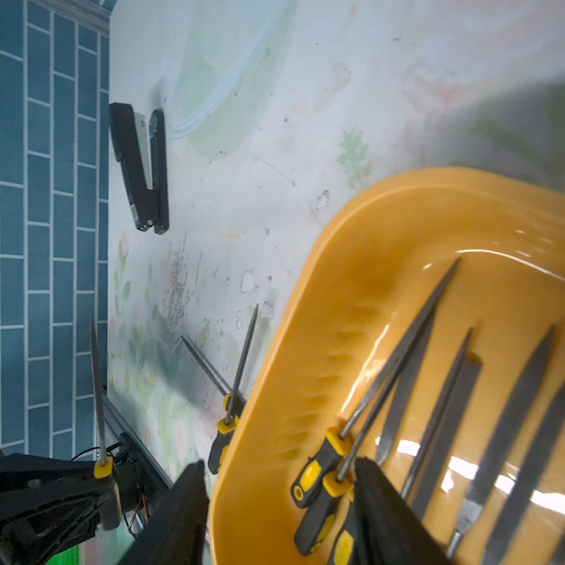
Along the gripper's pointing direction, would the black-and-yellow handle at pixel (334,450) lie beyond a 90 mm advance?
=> No
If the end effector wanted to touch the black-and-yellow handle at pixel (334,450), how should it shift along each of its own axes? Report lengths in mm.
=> right 38, down 76, forward 68
